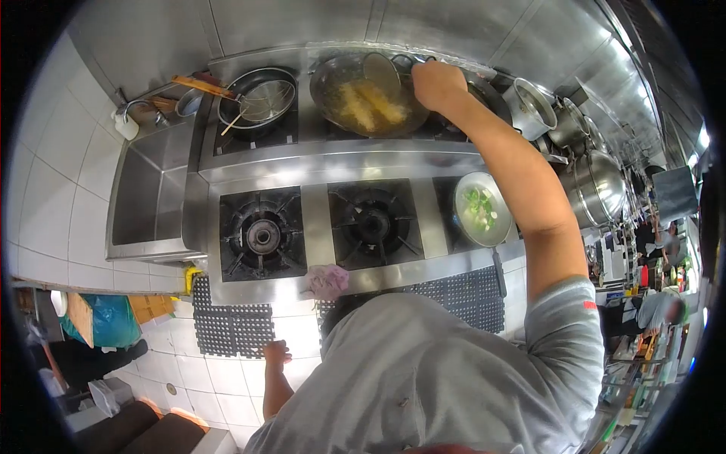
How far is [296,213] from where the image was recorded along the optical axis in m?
0.751

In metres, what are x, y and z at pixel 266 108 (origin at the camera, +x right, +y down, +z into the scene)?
(-0.340, -0.403, 0.688)

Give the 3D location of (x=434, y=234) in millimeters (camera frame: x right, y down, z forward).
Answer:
(262, 39, 825)

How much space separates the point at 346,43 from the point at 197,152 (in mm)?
672

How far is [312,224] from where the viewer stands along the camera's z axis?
2.446 feet

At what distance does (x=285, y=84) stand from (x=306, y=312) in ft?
4.296

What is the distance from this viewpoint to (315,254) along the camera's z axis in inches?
28.51

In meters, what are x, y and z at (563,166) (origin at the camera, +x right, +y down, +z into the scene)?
(1.310, -0.377, 1.068)

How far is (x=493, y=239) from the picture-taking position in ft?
2.652

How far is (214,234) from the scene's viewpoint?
2.234ft

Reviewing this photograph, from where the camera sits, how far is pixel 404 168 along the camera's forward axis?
0.968 m

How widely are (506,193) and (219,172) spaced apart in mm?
887

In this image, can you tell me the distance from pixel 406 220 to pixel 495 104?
0.684 metres

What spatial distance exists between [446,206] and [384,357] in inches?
26.84

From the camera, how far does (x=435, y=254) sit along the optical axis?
80.4cm

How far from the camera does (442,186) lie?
2.830 feet

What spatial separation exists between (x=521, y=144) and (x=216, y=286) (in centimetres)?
89.1

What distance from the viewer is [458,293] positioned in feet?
5.405
